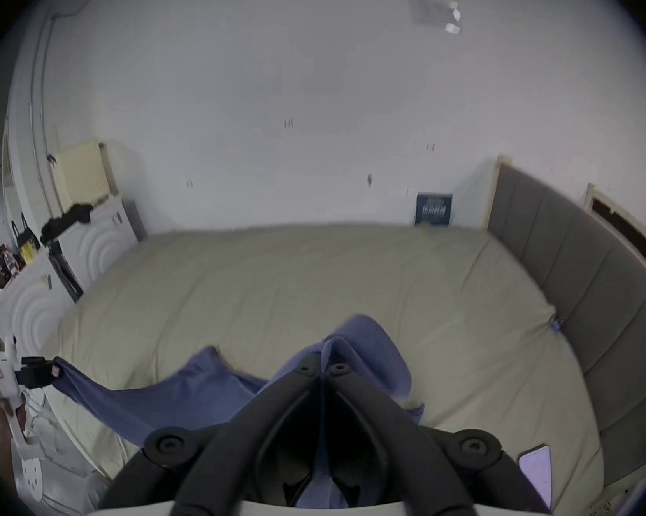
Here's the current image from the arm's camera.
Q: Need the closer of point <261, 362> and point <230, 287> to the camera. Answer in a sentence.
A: When point <261, 362> and point <230, 287> are compared by distance to the camera, the closer is point <261, 362>.
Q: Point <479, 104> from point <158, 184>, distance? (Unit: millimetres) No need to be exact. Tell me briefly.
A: The Euclidean distance from point <479, 104> to point <158, 184> measures 1783 mm.
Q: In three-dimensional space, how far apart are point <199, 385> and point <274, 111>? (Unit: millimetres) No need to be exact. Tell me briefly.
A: The distance separating point <199, 385> and point <274, 111> is roughly 1028 mm.
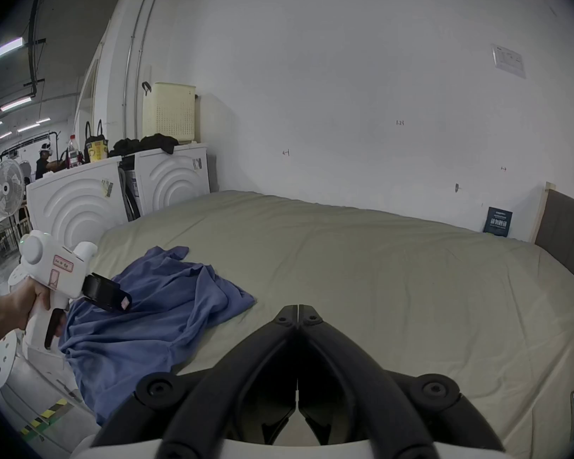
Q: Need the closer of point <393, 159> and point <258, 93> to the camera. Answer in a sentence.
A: When point <393, 159> and point <258, 93> are compared by distance to the camera, the closer is point <393, 159>.
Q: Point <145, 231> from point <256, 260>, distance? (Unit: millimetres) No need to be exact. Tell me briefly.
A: The Euclidean distance from point <145, 231> to point <256, 260> measures 543 mm.
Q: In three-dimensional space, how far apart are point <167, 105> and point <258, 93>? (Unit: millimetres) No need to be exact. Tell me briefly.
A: The distance separating point <167, 105> and point <258, 93> is roughly 679 mm.
